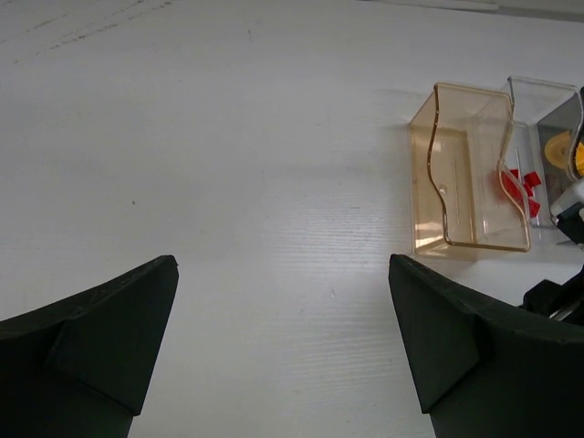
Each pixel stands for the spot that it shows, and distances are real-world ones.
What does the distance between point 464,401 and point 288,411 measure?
9.84 inches

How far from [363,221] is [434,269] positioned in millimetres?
86

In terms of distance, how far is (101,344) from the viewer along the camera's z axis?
0.307 feet

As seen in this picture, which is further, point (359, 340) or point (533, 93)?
point (533, 93)

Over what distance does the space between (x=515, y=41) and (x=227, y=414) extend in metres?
0.551

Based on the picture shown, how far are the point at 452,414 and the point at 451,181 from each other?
0.336 metres

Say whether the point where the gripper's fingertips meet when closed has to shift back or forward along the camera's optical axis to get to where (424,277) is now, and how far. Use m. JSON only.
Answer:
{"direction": "back", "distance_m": 0.037}

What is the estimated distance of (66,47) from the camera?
364 millimetres

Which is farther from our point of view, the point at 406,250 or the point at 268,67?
the point at 268,67

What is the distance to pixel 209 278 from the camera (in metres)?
0.322

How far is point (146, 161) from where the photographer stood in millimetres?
343

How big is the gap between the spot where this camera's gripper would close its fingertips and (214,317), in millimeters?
188

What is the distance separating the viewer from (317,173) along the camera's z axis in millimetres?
366

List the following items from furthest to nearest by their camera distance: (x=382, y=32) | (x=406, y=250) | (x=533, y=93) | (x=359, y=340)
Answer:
(x=382, y=32) > (x=533, y=93) > (x=406, y=250) > (x=359, y=340)

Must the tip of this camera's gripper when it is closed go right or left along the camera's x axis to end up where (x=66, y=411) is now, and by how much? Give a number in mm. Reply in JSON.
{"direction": "left", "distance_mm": 46}

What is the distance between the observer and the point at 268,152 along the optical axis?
36.4 centimetres

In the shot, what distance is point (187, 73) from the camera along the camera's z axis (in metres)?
0.376

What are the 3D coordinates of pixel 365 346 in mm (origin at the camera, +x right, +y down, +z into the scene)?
(65, 112, 326)

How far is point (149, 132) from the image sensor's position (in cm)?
35.2

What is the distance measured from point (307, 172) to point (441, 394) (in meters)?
0.285

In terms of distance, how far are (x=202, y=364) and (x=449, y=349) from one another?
0.838 ft

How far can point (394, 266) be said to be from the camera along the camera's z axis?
0.143 m

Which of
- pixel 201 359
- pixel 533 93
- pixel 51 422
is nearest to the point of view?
pixel 51 422

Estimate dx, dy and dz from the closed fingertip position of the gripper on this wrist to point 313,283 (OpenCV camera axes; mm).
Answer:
(23, 39, 185)

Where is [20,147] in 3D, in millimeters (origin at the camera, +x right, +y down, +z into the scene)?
(-256, -72, 330)

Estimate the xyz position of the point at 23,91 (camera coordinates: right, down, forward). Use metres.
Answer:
(-0.265, -0.129, 0.345)

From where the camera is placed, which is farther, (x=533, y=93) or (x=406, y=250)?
(x=533, y=93)
